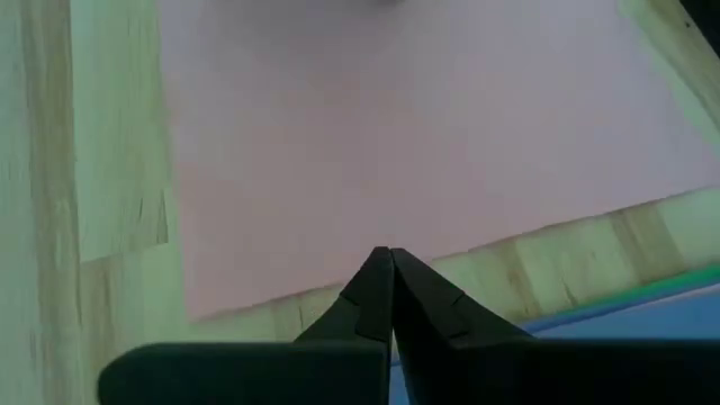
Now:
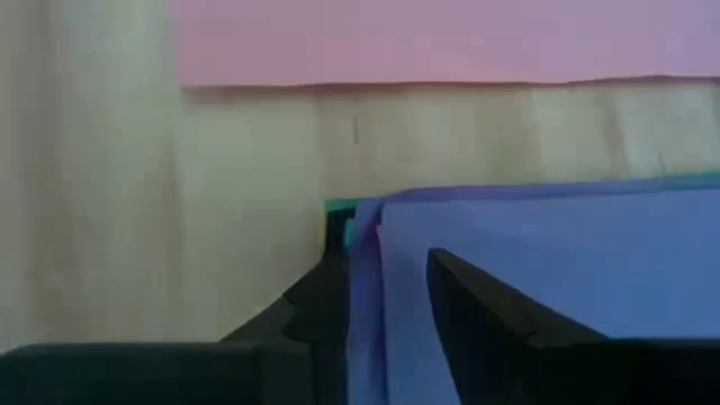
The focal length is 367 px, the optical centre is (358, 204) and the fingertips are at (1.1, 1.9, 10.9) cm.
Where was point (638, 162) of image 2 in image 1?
[545, 299]
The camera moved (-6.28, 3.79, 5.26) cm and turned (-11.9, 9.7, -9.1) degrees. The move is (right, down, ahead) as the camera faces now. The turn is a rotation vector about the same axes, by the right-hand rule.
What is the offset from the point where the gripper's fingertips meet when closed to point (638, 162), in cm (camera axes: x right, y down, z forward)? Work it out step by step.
In image 1: (545, 299)
Lens distortion: small
With the camera's turn undone = (545, 299) rotated by (11.9, -9.7, 9.1) degrees = (458, 238)
Shift in x = 458 − 638 = -180 px
Pixels from centre = 458 − 358 = 100 px
Depth = (focal length × move right − pixels from centre × move ahead) ÷ shift = (367 × (-6.28) − 100 × 5.26) ÷ (-180) = (-2304.76 − 526) ÷ (-180) = -2830.76 ÷ (-180) = 15.7 cm
Right of the camera = (x − centre x) × depth ÷ focal length = (638 − 358) × 15.7 ÷ 367 = 12.0 cm
Down from the camera = (y − centre y) × depth ÷ focal length = (162 − 204) × 15.7 ÷ 367 = -1.8 cm
Offset = (right, down, depth) − fingertips = (12.0, -1.8, 15.7) − (1.1, 1.9, 10.9) = (10.9, -3.7, 4.8) cm
If I closed now, would that point be between the fingertips? no
